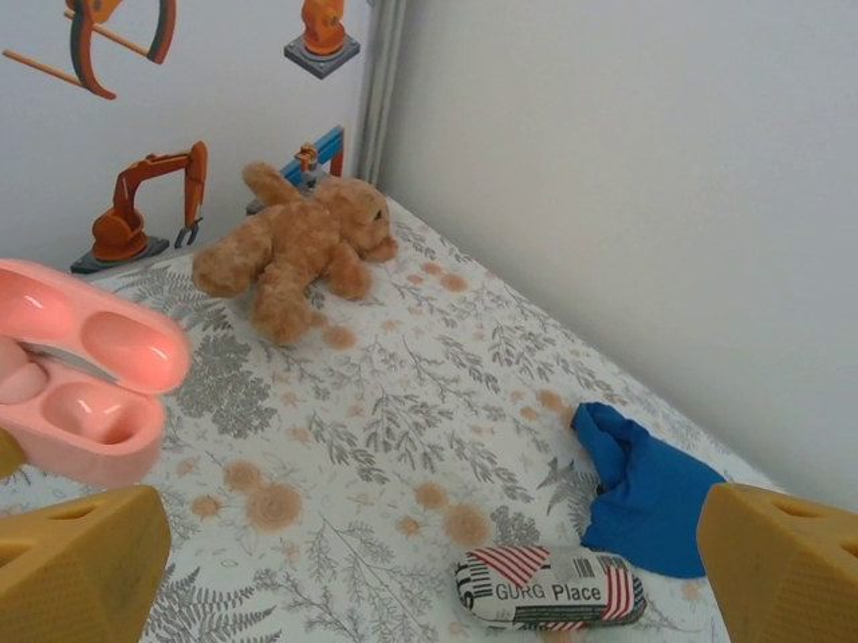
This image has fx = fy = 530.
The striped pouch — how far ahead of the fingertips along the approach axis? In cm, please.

21.7

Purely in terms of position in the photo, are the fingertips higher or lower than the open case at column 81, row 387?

Lower

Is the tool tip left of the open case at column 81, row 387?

No

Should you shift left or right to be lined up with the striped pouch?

right

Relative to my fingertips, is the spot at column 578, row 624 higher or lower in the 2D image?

Lower

